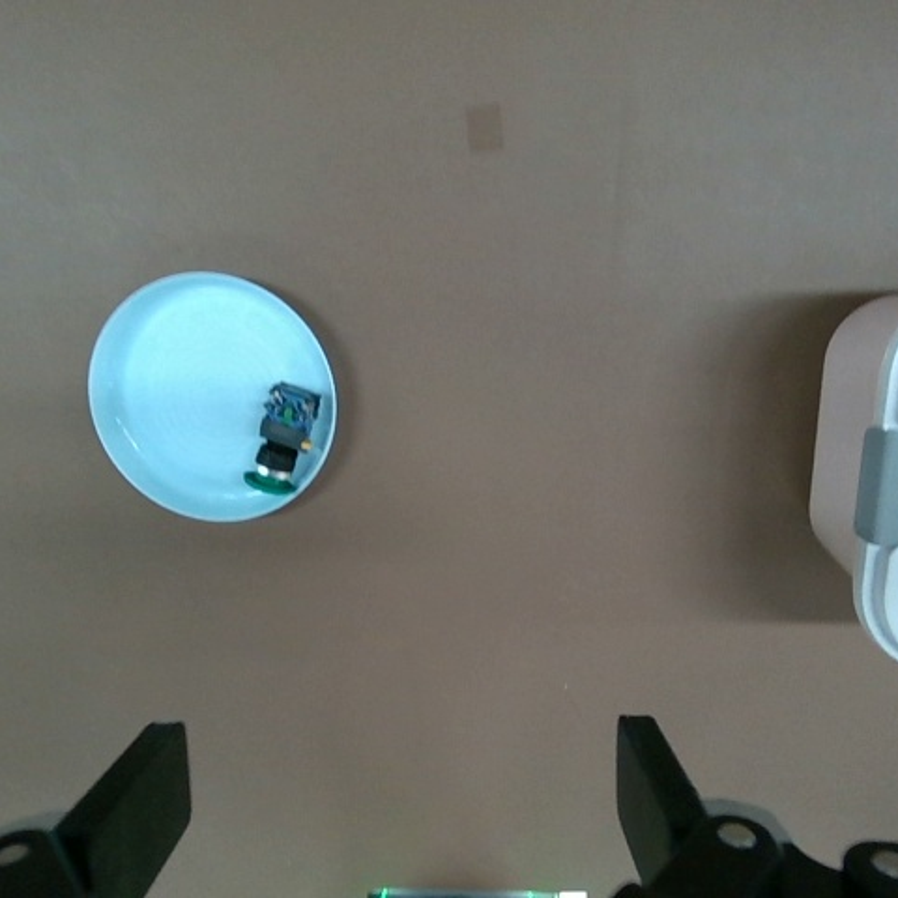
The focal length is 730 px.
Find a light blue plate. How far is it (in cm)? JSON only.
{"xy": [191, 354], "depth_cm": 54.1}
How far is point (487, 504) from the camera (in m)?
0.560
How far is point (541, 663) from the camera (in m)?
0.590
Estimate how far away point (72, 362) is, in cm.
54.9
